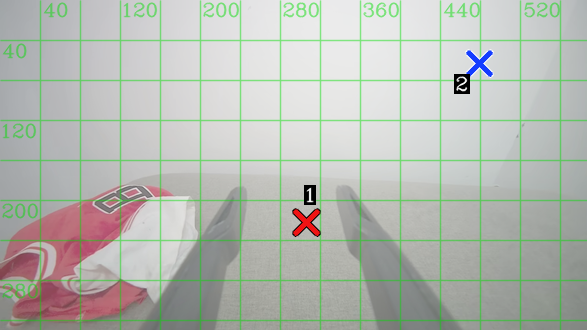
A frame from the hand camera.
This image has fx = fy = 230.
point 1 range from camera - 309mm
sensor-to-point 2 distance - 512mm
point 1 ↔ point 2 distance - 564mm
